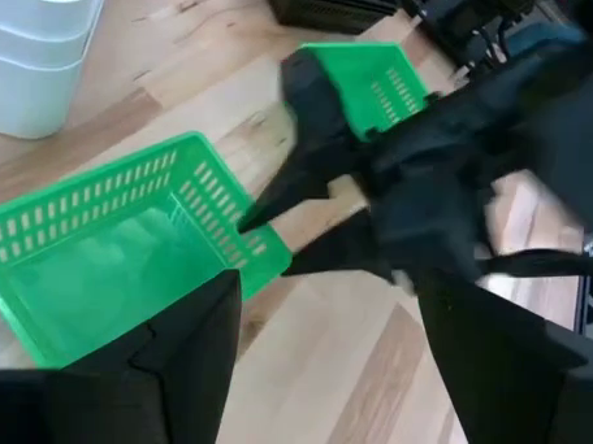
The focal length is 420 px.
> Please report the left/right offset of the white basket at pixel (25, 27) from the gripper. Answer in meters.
0.137 to the left
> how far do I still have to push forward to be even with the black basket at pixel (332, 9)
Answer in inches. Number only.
16.9
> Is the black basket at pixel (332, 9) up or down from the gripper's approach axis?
up
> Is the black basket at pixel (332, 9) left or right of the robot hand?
right
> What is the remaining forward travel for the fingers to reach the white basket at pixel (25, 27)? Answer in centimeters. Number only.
12.0
